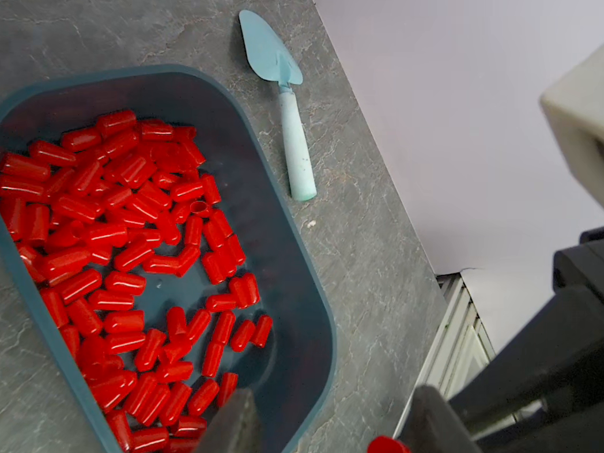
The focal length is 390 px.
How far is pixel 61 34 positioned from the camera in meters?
0.272

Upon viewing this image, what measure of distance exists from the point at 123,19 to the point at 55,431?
26.9cm

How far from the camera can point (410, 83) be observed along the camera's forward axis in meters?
0.497

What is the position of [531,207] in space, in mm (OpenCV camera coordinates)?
(313, -25, 508)

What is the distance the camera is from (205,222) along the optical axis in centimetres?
31.6

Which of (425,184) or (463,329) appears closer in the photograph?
(425,184)

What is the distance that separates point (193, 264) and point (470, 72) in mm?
388

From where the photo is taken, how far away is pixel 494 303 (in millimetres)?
617

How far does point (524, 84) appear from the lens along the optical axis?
0.437 metres

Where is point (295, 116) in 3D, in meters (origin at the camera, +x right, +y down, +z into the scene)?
(-0.005, -0.104, 0.383)

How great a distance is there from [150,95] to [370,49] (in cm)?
33.5

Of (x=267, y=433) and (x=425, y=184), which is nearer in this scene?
(x=267, y=433)

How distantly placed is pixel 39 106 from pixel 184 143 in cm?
10.5

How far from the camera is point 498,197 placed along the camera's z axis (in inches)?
20.51

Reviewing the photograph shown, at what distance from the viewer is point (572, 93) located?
2.51 inches

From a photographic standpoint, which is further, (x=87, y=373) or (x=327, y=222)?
(x=327, y=222)

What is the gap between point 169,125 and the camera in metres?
0.292

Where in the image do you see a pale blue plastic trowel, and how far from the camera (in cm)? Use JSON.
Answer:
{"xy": [283, 101], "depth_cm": 38.1}
